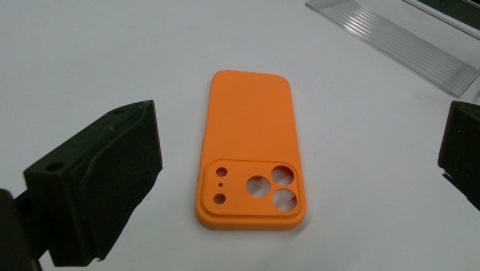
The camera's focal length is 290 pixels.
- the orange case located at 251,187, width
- Width-wise, the orange case located at 251,187 comes in at 73 mm.
